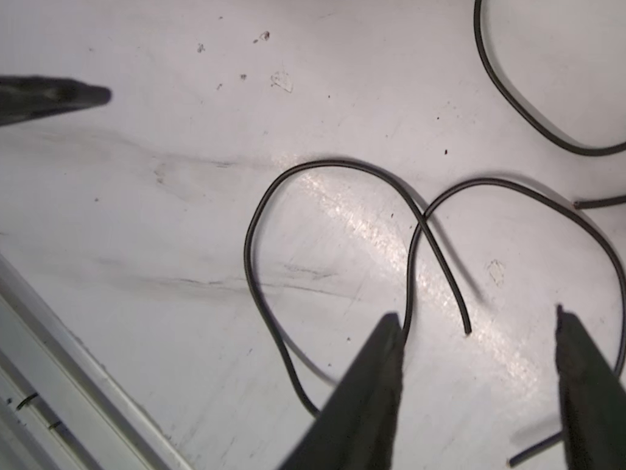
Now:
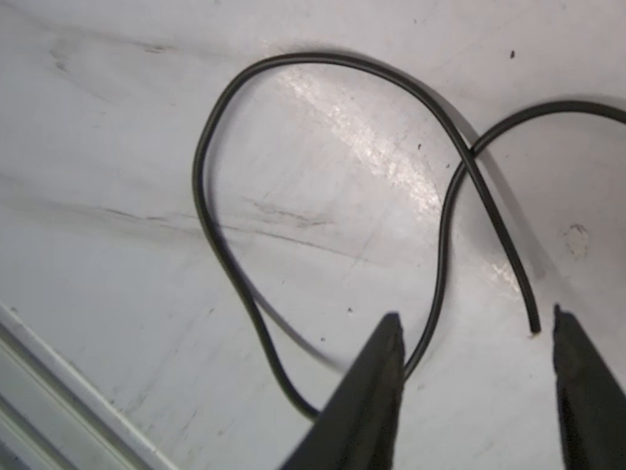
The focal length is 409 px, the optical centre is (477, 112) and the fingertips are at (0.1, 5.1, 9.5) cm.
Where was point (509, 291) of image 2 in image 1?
[455, 312]
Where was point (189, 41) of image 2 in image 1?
[246, 158]
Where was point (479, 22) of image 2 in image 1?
[425, 134]
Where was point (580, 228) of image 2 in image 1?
[497, 263]
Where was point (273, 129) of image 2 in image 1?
[297, 212]
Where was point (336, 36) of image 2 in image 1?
[339, 148]
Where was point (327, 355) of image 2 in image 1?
[332, 377]
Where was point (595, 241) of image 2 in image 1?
[508, 271]
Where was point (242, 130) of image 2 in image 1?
[277, 214]
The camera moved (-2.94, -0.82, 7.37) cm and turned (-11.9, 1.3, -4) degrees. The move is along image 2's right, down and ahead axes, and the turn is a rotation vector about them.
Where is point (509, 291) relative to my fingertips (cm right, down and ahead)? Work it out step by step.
Match in image 1: (455, 312)
Lens distortion: small
Corrected for the turn = (455, 312) rotated by (11.9, -1.3, 4) degrees = (438, 213)
Disparity in y = 213 - 291 = -78 px
Pixels from centre = 213 - 112 = 101 px
Depth = (focal length * move down - pixels from centre * move ahead) / disparity = (409 * (-0.82) - 101 * 7.37) / (-78) = (-335.38 - 744.37) / (-78) = -1079.75 / (-78) = 13.8 cm
Right of the camera ≈ 1.1 cm
Down from the camera ≈ 5.6 cm
Offset = (right, down, depth) - fingertips = (1.1, 5.6, 13.8) - (0.1, 5.1, 9.5) = (1.0, 0.5, 4.3) cm
Is that point where the fingertips would close? no
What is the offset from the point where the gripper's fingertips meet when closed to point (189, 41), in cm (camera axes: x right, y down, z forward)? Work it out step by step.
Match in image 1: (246, 158)
Lens distortion: small
Corrected for the turn = (246, 158) rotated by (11.9, -1.3, 4) degrees = (233, 56)
Disparity in x = 233 - 189 = 44 px
Pixels from centre = 233 - 477 = -244 px
Depth = (focal length * move right - pixels from centre * move ahead) / disparity = (409 * (-2.94) - (-244) * 7.37) / 44 = (-1202.46 - (-1798.28)) / 44 = 595.82 / 44 = 13.5 cm
Right of the camera ≈ -9.5 cm
Down from the camera ≈ -2.2 cm
Offset = (right, down, depth) - fingertips = (-9.5, -2.2, 13.5) - (0.1, 5.1, 9.5) = (-9.6, -7.3, 4.0) cm
Is that point where the fingertips would close? no
